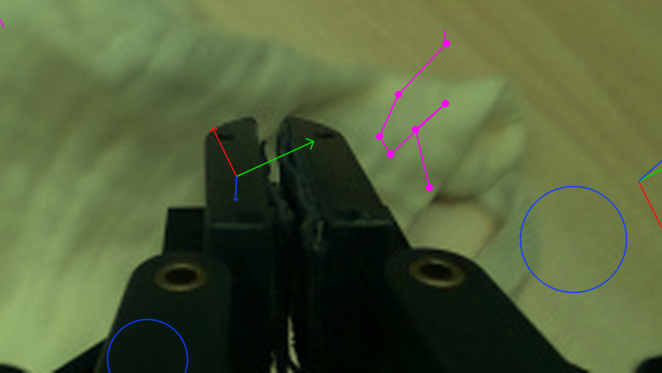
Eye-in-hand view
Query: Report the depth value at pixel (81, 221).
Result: 0.132 m
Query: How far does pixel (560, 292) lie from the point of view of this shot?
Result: 0.151 m
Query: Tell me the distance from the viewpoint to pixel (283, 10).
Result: 0.169 m
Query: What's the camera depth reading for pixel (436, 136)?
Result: 0.153 m
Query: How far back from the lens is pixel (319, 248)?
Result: 0.076 m
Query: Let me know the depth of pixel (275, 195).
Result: 0.089 m
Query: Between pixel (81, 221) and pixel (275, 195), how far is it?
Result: 0.063 m
